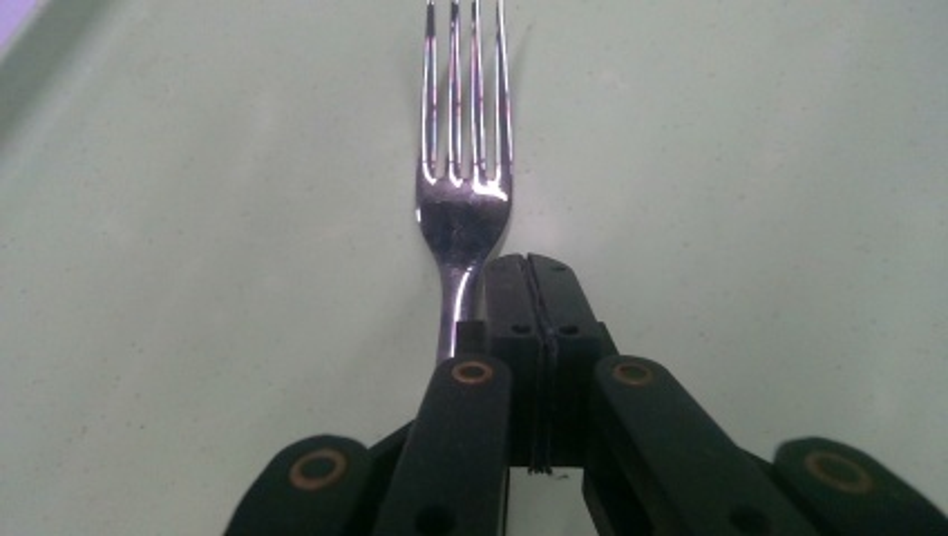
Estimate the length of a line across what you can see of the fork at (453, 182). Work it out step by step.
Real size ≈ 2.4 cm
Endpoints: (416, 182), (510, 182)
Apparent size = 510 − 416 = 94 px
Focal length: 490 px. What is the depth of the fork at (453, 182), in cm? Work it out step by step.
Distance from the camera = focal length × real size ÷ apparent size = 490 × 2.4 ÷ 94 = 12.5 cm
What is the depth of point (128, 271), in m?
0.121
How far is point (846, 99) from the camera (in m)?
0.128
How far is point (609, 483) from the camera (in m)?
0.067
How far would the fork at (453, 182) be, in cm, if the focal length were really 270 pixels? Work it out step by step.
Distance from the camera = focal length × real size ÷ apparent size = 270 × 2.4 ÷ 94 = 6.9 cm
